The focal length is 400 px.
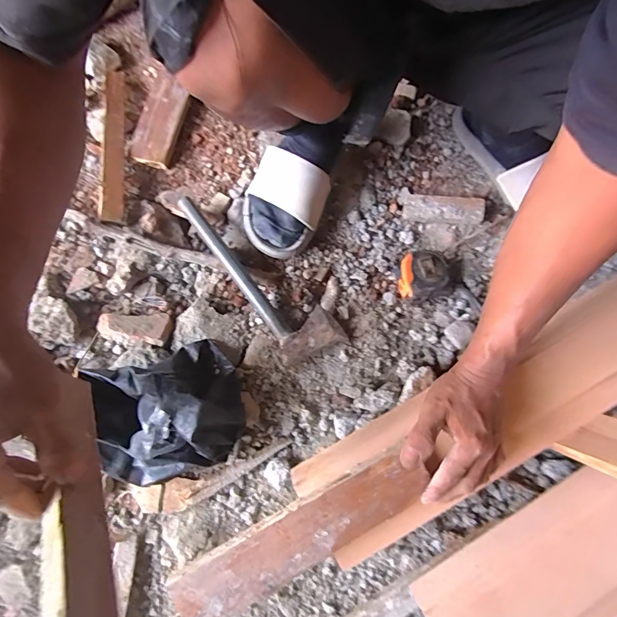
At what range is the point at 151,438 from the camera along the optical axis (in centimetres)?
41.6

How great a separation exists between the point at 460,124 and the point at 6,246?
633 mm

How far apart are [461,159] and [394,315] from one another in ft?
0.915

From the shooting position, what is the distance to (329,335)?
0.512 meters

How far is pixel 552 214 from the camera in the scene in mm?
303

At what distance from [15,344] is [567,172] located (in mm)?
393

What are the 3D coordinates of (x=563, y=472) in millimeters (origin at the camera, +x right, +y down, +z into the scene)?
(298, 193, 460)

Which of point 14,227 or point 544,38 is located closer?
point 14,227

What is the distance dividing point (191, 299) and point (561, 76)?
462mm

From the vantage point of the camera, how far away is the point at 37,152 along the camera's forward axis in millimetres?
280

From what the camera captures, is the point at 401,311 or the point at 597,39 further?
the point at 401,311

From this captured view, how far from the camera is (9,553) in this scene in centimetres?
45.1

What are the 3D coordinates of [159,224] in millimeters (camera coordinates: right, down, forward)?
(-215, -120, 575)

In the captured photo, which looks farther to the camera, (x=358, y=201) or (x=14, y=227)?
(x=358, y=201)

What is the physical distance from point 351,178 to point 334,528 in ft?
1.593

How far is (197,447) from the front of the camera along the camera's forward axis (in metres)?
0.419

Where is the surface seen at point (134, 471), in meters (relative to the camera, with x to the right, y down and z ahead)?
(-0.197, 0.186, 0.440)

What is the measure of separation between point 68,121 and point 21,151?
50mm

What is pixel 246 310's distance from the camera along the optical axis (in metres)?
0.553

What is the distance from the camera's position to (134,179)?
598 millimetres

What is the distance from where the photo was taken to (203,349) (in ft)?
1.666

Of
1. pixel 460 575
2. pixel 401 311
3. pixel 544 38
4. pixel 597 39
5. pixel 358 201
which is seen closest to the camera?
pixel 597 39

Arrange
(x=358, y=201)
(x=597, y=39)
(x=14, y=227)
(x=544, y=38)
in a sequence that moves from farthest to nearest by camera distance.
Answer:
(x=358, y=201)
(x=544, y=38)
(x=14, y=227)
(x=597, y=39)
